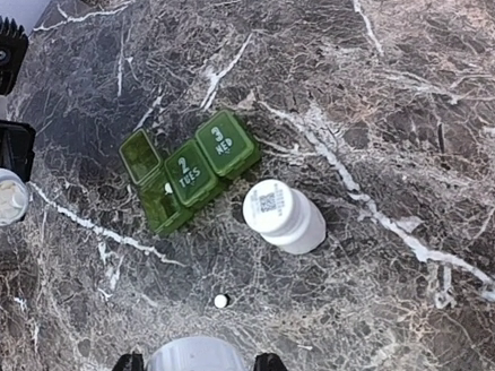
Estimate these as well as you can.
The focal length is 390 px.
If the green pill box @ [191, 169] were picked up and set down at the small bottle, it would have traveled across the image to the right.
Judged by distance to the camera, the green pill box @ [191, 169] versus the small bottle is farther.
